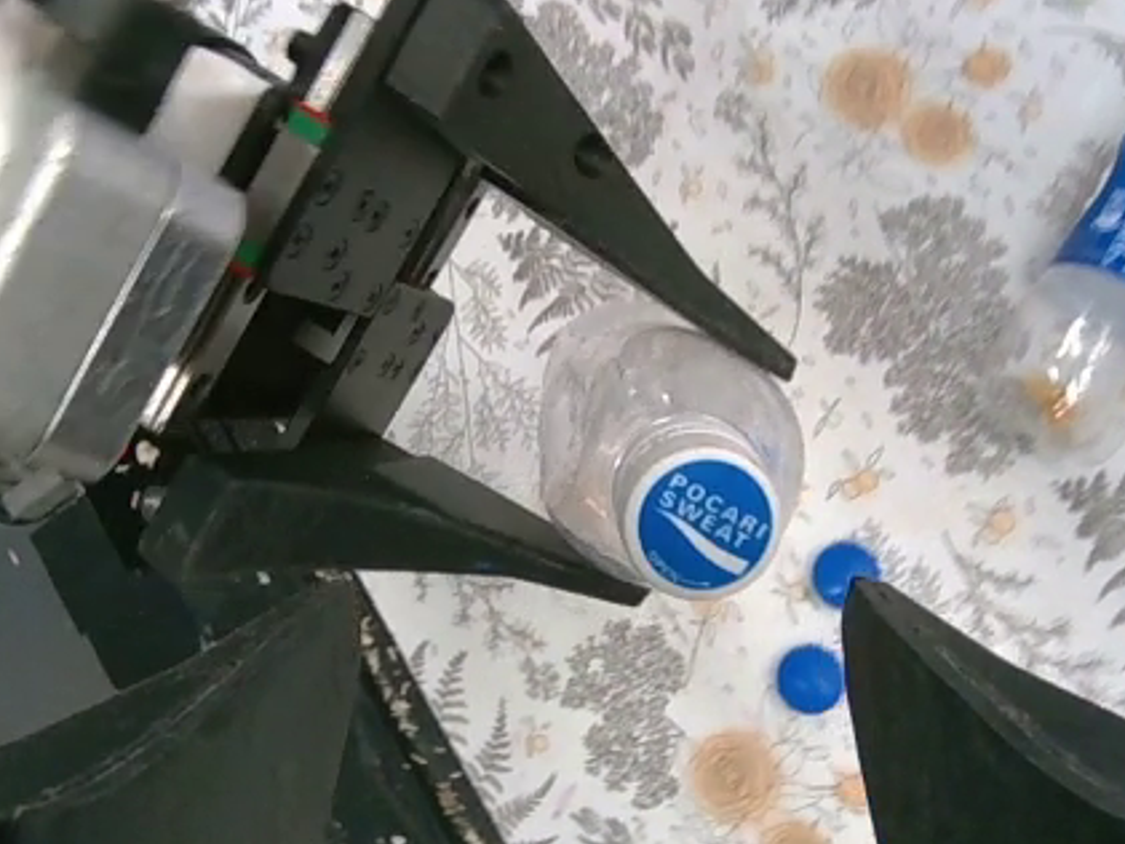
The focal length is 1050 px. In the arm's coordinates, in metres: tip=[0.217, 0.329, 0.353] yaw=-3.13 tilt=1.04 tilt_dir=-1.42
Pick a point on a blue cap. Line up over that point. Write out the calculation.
Blue cap: pixel (808, 679)
Spot straight below the gripper: (773, 618)
Error right in the image ≈ 0.016 m
Error up in the image ≈ -0.026 m
Image right, in the arm's axes = (cos(yaw), sin(yaw)) = (cos(-3.13), sin(-3.13)) = (-1.000, -0.012)
Image up, in the arm's axes = (-sin(yaw), cos(yaw)) = (0.012, -1.000)
Move = error right × image right + error up × image up = 0.016 × (-1.000, -0.012) + (-0.026) × (0.012, -1.000) = (-0.016, 0.026) m
New position = tip + move = (0.217, 0.329) + (-0.016, 0.026) = (0.201, 0.355) m
Length of the move = √((-0.016)² + 0.026²) = 0.031 m
Lined up before the move (within 0.02 m)? 0.031 ≥ 0.02, so no
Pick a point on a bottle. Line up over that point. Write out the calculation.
Bottle: pixel (672, 447)
Spot straight below the gripper: (773, 618)
Error right in the image ≈ 0.003 m
Error up in the image ≈ 0.029 m
Image right, in the arm's axes = (cos(yaw), sin(yaw)) = (cos(-3.13), sin(-3.13)) = (-1.000, -0.012)
Image up, in the arm's axes = (-sin(yaw), cos(yaw)) = (0.012, -1.000)
Move = error right × image right + error up × image up = 0.003 × (-1.000, -0.012) + 0.029 × (0.012, -1.000) = (-0.003, -0.029) m
New position = tip + move = (0.217, 0.329) + (-0.003, -0.029) = (0.214, 0.300) m
Length of the move = √((-0.003)² + (-0.029)²) = 0.029 m
Lined up before the move (within 0.02 m)? 0.029 ≥ 0.02, so no
